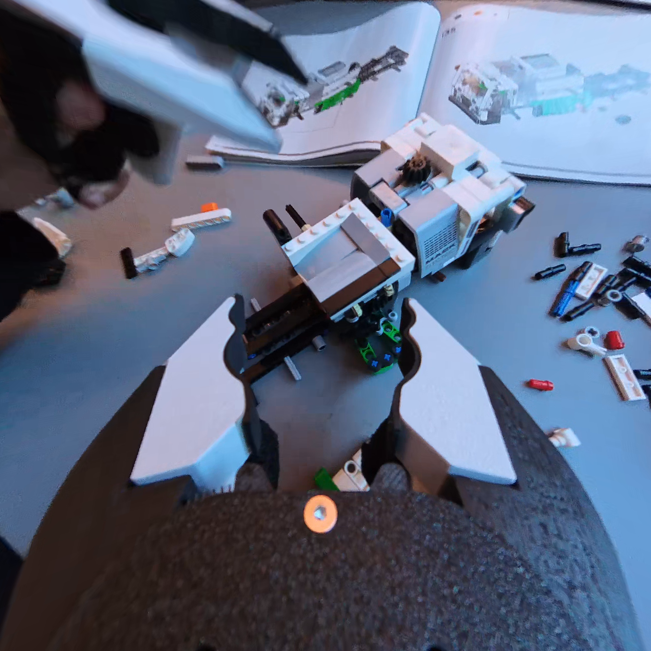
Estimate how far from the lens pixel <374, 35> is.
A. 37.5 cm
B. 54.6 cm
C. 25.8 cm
C
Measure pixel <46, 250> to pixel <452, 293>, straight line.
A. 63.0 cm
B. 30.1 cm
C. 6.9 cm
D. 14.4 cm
B
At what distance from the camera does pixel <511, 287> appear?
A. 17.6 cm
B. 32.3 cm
A
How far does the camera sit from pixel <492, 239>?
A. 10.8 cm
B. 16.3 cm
B
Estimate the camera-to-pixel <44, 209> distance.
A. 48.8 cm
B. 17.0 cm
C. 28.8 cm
C
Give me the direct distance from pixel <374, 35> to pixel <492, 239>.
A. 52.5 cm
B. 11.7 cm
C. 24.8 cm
C
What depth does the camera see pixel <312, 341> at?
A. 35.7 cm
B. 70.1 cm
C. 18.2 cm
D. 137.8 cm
C
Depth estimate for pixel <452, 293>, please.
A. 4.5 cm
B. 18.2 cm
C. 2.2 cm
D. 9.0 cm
B
